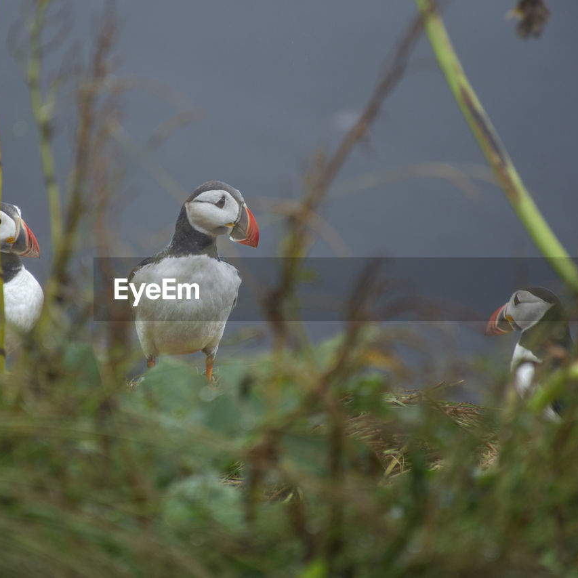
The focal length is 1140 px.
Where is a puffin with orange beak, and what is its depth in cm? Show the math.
Location: (196, 269)
Edge pixels: (152, 366), (227, 184)
Apparent size = √((227 − 152)² + (366 − 184)²) = 197 px
True size ≈ 20.5 cm
Distance from the camera = focal length × true size ÷ apparent size = 1140 × 20.5 ÷ 197 = 118.6 cm
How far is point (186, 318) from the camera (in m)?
1.175
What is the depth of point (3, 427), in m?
0.546
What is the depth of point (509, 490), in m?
0.541
